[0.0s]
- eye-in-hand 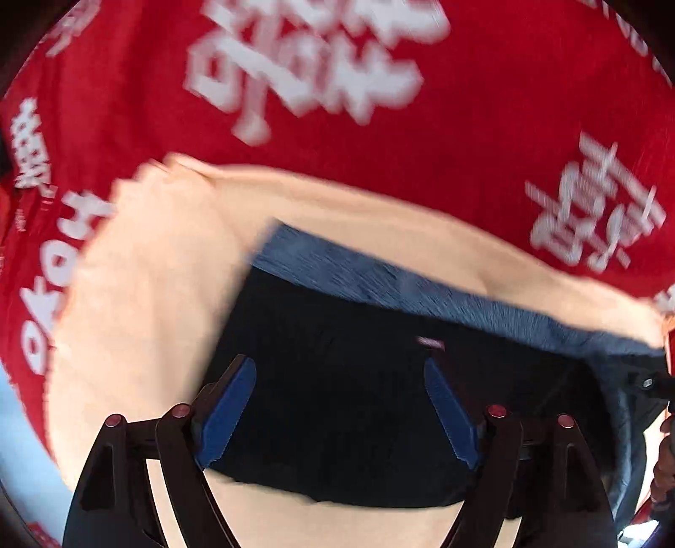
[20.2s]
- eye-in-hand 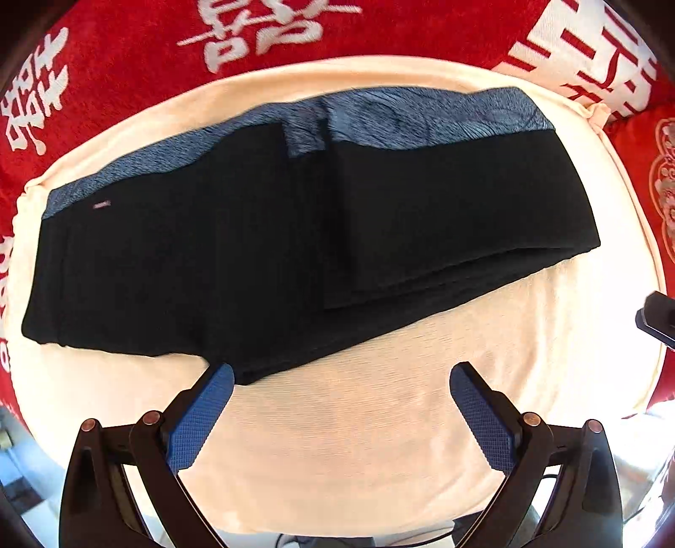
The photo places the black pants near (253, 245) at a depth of 7.4 in.
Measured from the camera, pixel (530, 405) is 6.7 in away.
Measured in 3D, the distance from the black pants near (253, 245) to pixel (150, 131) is 9.1 in.
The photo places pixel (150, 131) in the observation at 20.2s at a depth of 8.4 in.
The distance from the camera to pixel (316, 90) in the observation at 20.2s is 8.5 in.
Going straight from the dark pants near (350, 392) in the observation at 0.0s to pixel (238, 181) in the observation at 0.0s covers 9.7 in.
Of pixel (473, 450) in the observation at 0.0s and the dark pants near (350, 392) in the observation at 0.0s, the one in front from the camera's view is pixel (473, 450) in the observation at 0.0s.
